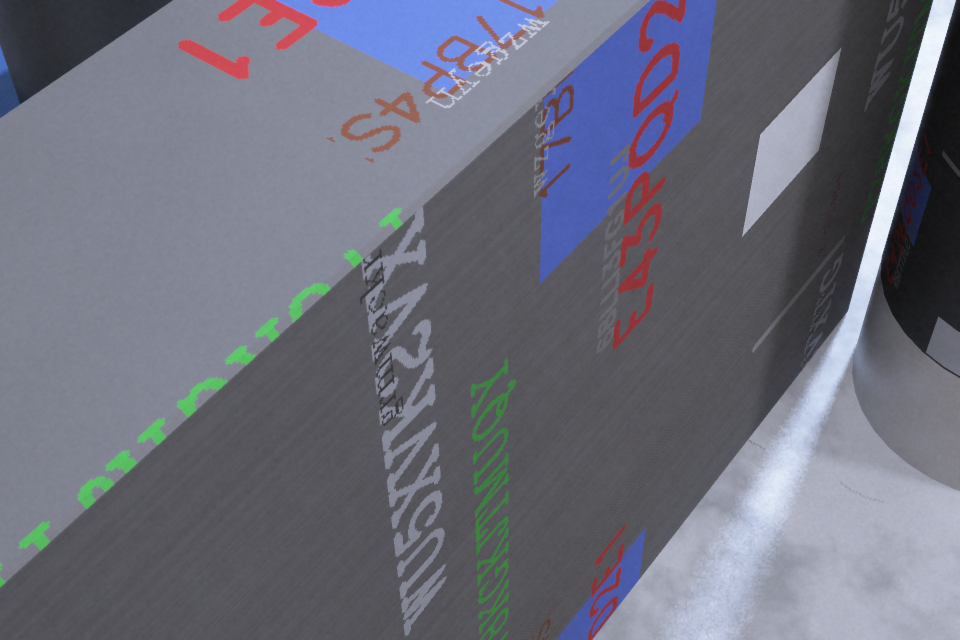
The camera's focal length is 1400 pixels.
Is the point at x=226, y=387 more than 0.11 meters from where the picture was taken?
yes
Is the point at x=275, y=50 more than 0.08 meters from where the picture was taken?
yes
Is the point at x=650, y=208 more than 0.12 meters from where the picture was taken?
yes
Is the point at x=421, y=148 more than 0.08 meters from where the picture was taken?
yes
